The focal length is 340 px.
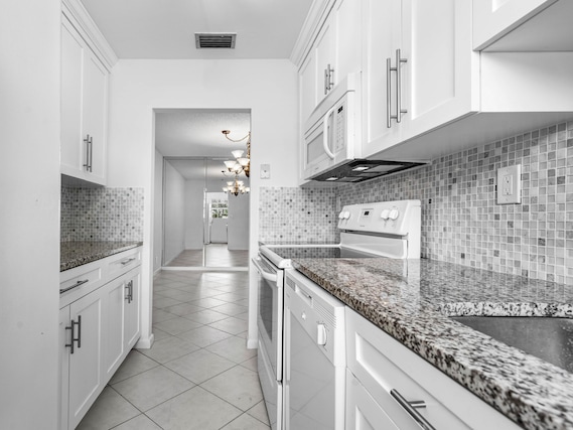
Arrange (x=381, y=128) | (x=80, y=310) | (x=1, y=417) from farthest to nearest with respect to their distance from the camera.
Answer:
(x=80, y=310) → (x=381, y=128) → (x=1, y=417)

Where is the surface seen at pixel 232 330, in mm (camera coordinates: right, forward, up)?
(-508, 3108, -1076)

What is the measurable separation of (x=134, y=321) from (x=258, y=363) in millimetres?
1006

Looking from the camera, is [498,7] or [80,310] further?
[80,310]

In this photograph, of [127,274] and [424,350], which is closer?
[424,350]

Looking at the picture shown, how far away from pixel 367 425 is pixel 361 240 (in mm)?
1369

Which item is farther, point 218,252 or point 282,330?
point 218,252

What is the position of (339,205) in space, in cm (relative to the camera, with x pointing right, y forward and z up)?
(43, 274, 7)

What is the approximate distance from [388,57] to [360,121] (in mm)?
296

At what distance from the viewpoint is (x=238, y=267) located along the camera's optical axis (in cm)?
657

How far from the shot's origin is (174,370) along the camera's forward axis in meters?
2.31

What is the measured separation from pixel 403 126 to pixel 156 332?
110 inches

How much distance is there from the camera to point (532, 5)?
66 cm

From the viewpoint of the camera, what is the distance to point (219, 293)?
4.59 m

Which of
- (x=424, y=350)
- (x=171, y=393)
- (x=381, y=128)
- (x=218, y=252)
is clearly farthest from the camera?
(x=218, y=252)

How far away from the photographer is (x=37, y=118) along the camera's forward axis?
80cm

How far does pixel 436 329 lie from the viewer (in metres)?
0.55

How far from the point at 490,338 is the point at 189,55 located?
111 inches

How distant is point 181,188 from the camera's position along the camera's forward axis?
738cm

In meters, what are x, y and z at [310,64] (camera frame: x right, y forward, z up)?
(0.16, 2.31, 1.03)

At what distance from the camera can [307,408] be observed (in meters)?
1.06

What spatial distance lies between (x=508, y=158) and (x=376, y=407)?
0.92 metres

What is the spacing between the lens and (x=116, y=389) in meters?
2.02
